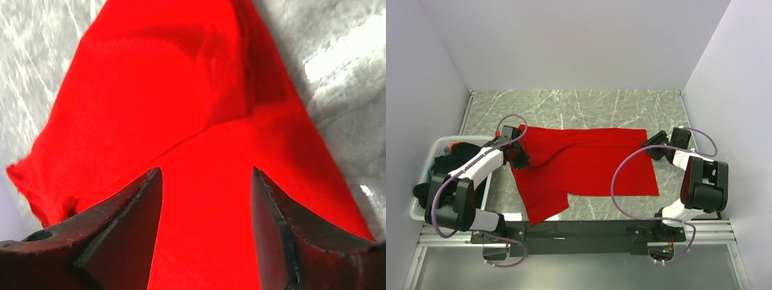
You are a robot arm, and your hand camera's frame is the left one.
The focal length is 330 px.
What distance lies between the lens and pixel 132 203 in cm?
10.5

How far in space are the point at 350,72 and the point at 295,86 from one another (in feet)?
0.080

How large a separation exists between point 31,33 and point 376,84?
35.0 cm

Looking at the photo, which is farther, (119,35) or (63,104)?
(63,104)

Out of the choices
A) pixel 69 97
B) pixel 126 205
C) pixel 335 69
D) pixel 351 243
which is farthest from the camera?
pixel 69 97

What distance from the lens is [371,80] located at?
11.4cm

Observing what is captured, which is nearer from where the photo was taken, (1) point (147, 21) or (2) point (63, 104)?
(1) point (147, 21)

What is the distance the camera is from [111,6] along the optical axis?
20.3cm

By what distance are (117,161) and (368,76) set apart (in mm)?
218

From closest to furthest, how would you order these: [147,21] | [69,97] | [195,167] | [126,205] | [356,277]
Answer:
[356,277]
[126,205]
[147,21]
[195,167]
[69,97]

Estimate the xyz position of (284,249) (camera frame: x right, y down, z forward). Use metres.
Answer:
(0.020, 0.023, 0.072)

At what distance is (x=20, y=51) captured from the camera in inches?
15.82

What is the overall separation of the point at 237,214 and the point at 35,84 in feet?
1.045

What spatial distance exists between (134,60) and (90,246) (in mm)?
157

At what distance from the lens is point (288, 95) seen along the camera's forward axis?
0.140 metres

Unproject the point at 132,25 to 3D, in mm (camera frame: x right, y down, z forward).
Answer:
(-36, -71, 198)

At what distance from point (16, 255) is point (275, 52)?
0.121m

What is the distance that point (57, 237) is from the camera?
0.078 meters

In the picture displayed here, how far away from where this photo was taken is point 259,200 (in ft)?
0.400

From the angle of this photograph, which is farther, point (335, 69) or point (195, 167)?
point (195, 167)

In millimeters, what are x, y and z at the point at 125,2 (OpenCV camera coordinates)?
(-39, -82, 192)

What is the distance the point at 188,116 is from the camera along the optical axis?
0.645 feet

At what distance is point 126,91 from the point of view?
0.235 metres
